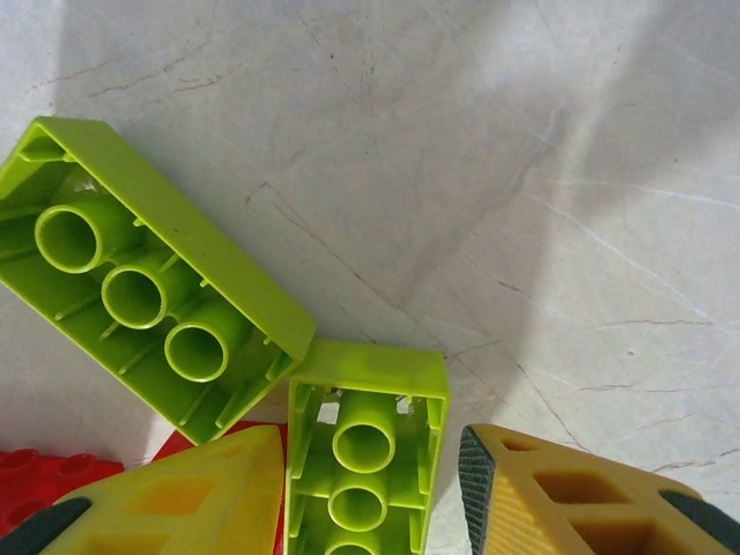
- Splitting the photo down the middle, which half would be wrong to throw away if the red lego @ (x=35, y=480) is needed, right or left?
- left
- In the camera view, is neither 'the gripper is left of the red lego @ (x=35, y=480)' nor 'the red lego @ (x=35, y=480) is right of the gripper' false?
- no
